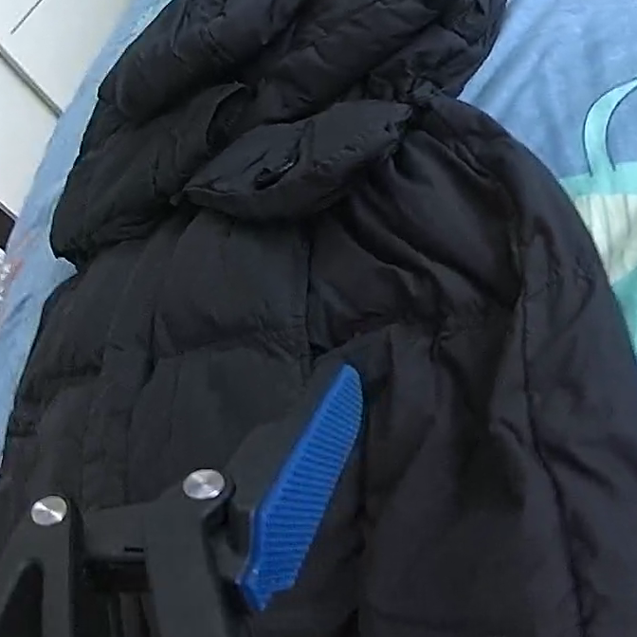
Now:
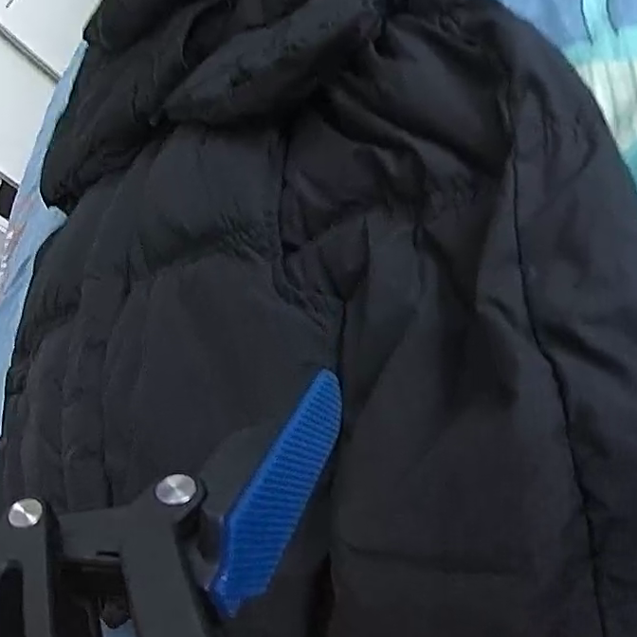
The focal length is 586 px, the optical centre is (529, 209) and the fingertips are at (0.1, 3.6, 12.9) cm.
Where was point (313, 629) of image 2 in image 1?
out of view
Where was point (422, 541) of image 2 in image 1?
[438, 609]
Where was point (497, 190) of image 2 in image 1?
[507, 324]
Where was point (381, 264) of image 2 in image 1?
[403, 377]
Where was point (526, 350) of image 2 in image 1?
[531, 464]
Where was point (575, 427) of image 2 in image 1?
[570, 527]
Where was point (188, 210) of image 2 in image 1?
[216, 301]
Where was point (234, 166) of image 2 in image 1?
[261, 264]
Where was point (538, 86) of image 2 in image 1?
[545, 230]
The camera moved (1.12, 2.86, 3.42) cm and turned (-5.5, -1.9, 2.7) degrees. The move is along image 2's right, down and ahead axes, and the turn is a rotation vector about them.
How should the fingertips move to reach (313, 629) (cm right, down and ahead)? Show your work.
Match in image 1: out of view, so can't triangulate
Estimated depth ≈ 15.9 cm
Right of the camera ≈ -7.8 cm
Down from the camera ≈ 15.1 cm
From the fingertips = (right, down, depth) − fingertips = (-7.8, 15.1, 15.9) − (0.1, 3.6, 12.9) = (-7.9, 11.5, 3.0) cm
If I closed now, would that point be between the fingertips? no
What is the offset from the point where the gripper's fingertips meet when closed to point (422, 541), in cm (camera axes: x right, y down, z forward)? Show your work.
Match in image 1: (438, 609)
Lens distortion: noticeable, but triangulation still works here
Corrected for the turn = (438, 609) rotated by (5.5, 1.9, -2.7) degrees = (479, 533)
Parallax in x = 479 − 422 = 57 px
Pixels from centre = 479 − 529 = -50 px
Depth = (focal length × move right − pixels from centre × move ahead) ÷ parallax = (586 × 1.12 − (-50) × 3.42) ÷ 57 = (656.32 − (-171)) ÷ 57 = 827.32 ÷ 57 = 14.5 cm
Right of the camera ≈ -3.0 cm
Down from the camera ≈ 9.4 cm
From the fingertips = (right, down, depth) − fingertips = (-3.0, 9.4, 14.5) − (0.1, 3.6, 12.9) = (-3.1, 5.8, 1.6) cm
If I closed now, would that point be between the fingertips? no
